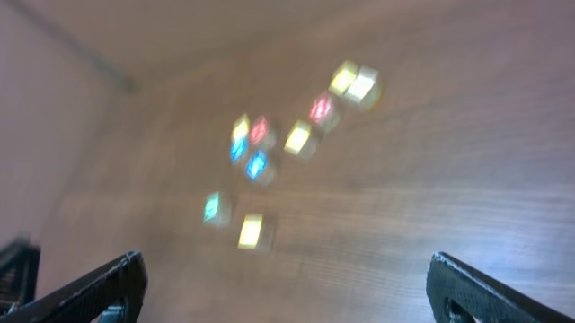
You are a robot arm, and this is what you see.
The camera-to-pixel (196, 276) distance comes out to 43.0 cm.
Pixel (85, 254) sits 63.1 cm from the camera.
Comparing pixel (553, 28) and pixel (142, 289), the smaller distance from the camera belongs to pixel (142, 289).
